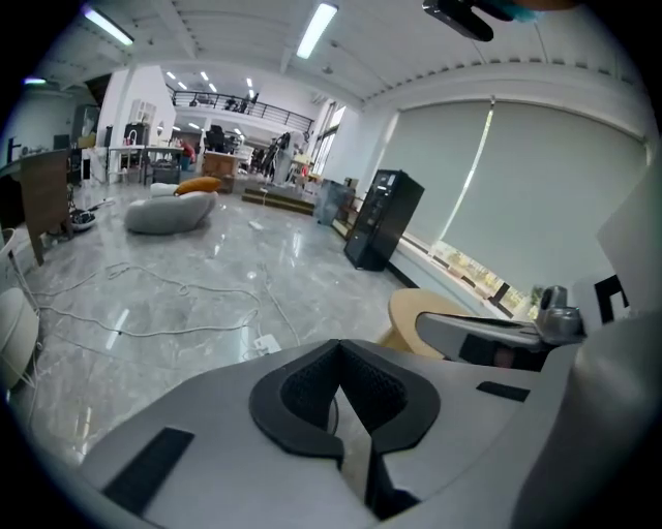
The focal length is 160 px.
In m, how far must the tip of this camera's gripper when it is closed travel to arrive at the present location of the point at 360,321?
0.920

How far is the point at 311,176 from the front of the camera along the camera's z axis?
403.3 centimetres

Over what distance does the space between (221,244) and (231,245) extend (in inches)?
3.09

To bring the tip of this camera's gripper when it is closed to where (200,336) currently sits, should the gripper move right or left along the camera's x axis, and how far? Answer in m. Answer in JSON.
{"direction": "left", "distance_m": 0.580}

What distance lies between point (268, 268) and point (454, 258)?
1802mm

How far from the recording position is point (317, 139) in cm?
609.1

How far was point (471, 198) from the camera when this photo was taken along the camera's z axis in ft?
4.064

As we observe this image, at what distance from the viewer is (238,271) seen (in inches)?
37.41

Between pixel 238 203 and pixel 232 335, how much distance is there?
2.436m

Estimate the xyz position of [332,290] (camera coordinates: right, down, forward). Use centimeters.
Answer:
(-2.0, 21.1, 114.9)

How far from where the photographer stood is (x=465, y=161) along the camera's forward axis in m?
1.246

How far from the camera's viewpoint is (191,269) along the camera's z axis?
78.2 cm

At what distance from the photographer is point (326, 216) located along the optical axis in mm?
2739

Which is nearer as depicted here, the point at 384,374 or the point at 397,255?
the point at 384,374

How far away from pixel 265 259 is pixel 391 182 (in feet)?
4.235

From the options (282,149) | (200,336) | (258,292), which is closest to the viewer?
(200,336)

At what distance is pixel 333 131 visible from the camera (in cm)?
472.9

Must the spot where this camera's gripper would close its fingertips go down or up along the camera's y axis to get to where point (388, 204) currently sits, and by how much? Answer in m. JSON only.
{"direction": "up", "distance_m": 0.588}

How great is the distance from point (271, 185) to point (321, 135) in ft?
14.830

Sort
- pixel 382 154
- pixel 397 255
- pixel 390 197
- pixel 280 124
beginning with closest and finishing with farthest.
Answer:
pixel 390 197 < pixel 397 255 < pixel 382 154 < pixel 280 124

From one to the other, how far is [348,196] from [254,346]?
2.637 metres

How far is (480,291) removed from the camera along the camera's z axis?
1.122 m

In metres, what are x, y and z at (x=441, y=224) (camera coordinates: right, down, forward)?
(1.196, -0.430, 1.549)

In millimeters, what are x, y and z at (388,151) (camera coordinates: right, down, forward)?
(933, -1964, 2336)

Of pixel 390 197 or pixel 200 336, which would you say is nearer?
pixel 200 336

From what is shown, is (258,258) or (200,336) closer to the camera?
(200,336)

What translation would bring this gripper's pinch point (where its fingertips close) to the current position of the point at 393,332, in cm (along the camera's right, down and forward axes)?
(15.9, 14.7, 30.2)
